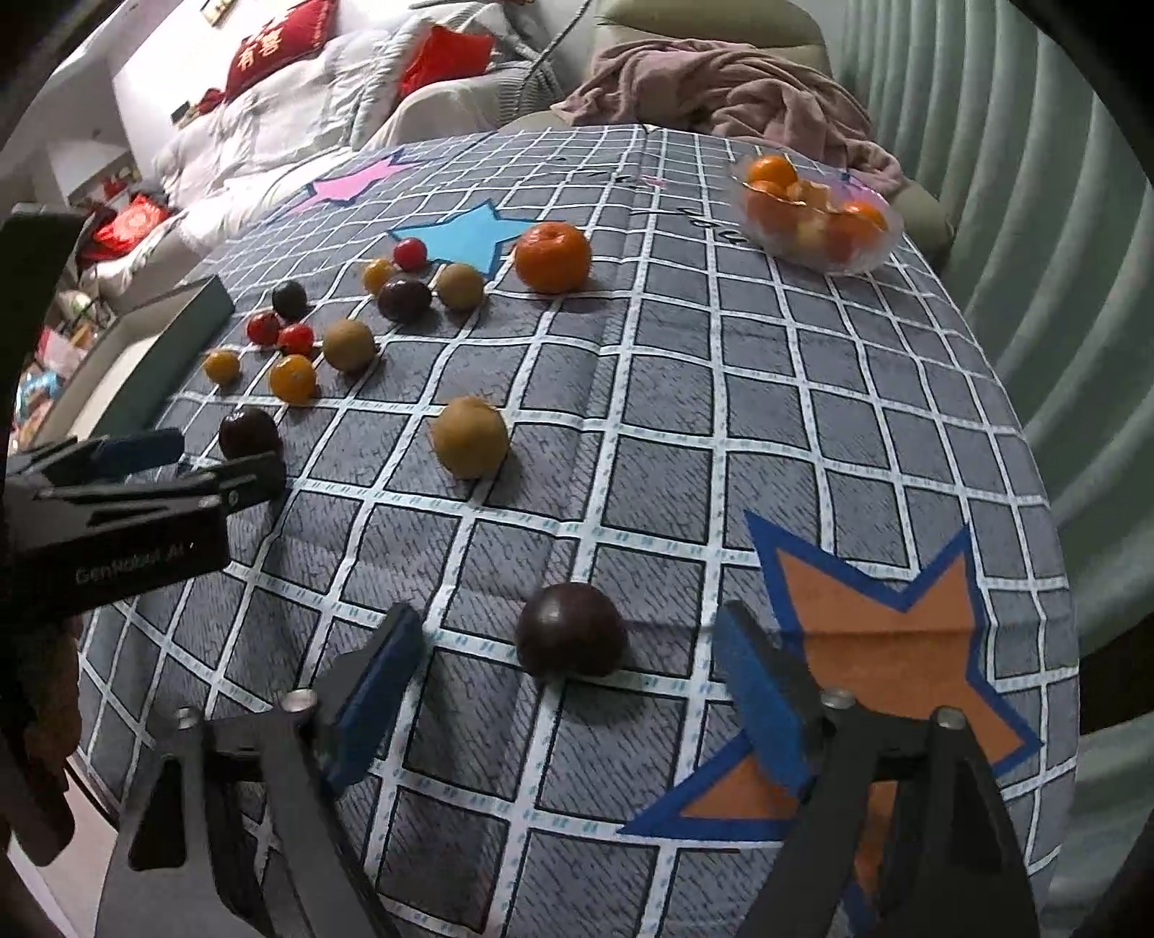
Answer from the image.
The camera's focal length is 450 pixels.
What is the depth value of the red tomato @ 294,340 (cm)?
19.1 centimetres
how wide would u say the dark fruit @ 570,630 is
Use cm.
2.8 centimetres
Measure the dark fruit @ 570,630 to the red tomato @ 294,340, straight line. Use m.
0.202 metres
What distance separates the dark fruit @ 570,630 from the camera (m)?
0.103 metres
